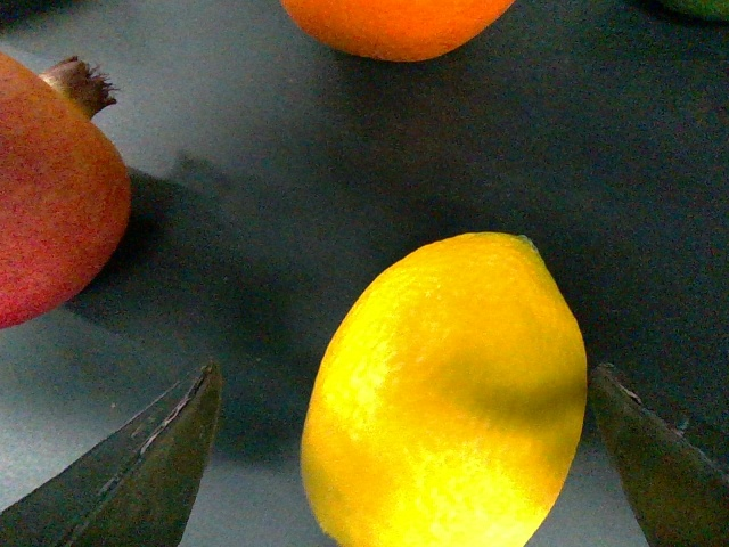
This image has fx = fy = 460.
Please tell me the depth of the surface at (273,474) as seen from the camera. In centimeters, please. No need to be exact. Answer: 12 cm
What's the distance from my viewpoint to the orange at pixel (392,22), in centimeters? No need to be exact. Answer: 11 cm
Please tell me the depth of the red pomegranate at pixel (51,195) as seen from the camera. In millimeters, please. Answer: 94 mm
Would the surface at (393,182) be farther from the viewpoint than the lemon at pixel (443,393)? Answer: yes
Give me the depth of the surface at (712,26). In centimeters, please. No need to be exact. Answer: 15 cm
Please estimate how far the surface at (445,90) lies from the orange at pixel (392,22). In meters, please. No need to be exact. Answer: 0.04 m
